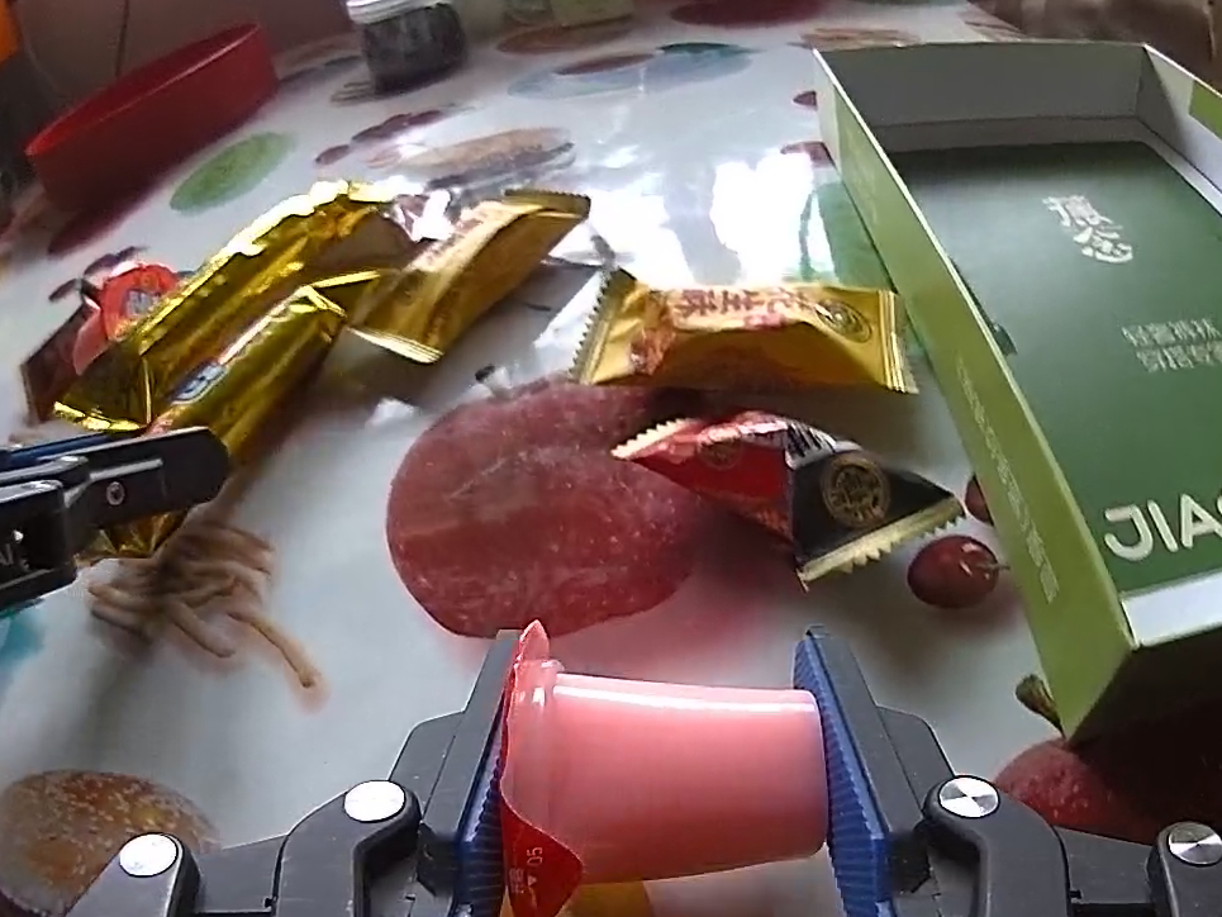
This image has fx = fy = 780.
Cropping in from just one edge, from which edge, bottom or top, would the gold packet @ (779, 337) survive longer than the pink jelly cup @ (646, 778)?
Bottom
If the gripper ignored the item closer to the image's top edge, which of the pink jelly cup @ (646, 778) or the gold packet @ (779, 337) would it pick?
The pink jelly cup
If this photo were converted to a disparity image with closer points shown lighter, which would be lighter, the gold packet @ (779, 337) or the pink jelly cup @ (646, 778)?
The pink jelly cup
